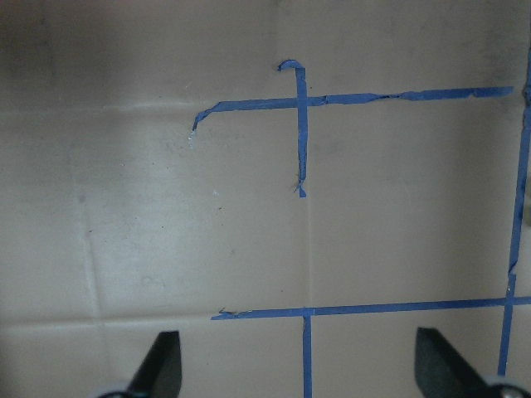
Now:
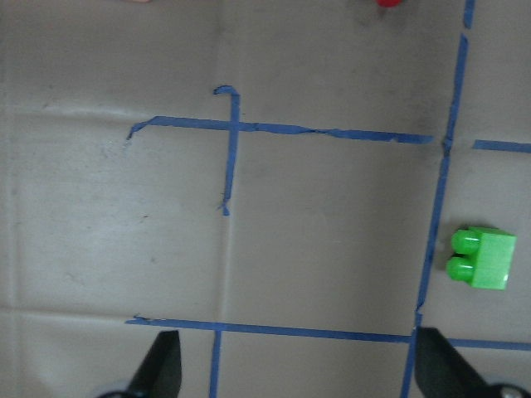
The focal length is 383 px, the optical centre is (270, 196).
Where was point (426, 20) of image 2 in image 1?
out of view
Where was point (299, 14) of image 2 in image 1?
out of view
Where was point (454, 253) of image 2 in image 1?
out of view
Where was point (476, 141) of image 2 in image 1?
out of view
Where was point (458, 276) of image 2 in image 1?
out of view
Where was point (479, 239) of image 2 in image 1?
out of view
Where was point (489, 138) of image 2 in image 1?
out of view
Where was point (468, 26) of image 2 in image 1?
out of view
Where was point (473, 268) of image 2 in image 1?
out of view
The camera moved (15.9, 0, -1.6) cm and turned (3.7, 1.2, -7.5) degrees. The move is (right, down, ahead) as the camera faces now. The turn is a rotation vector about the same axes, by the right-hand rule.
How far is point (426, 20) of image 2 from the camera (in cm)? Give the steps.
Same point in image 1: out of view, so can't triangulate
Depth by eye ≈ 40.5 cm
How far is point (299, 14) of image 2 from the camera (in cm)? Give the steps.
Same point in image 1: out of view, so can't triangulate
Depth by eye ≈ 40.4 cm
